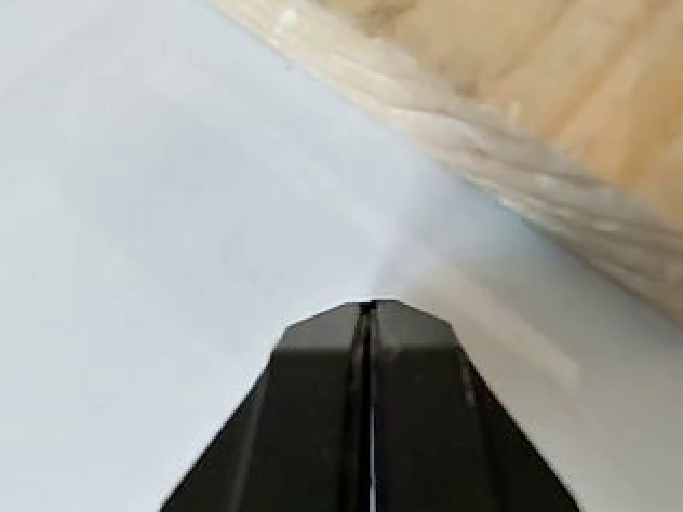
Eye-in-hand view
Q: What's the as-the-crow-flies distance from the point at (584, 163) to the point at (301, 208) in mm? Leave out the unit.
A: 56
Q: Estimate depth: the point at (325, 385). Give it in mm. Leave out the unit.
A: 70
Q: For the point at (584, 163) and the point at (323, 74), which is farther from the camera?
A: point at (323, 74)
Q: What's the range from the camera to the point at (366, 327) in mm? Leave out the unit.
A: 79
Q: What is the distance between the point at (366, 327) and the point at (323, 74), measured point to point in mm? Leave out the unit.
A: 67
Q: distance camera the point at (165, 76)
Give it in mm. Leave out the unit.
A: 144
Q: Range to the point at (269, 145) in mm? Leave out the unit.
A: 129
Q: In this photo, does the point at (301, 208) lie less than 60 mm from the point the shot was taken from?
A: no
